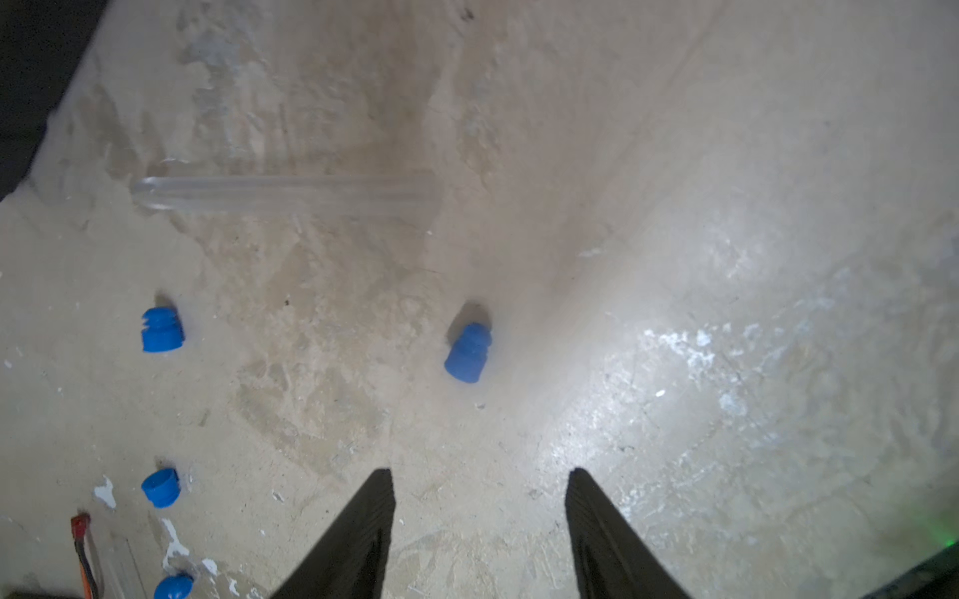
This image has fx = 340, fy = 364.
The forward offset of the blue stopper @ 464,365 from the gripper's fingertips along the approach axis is 5 centimetres.
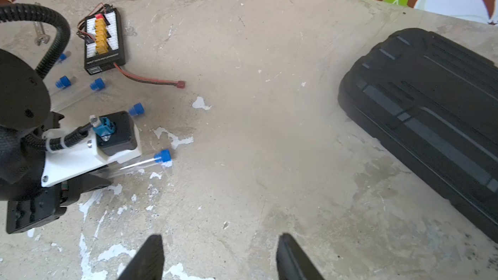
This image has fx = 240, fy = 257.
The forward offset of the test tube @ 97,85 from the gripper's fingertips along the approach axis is 31 centimetres.
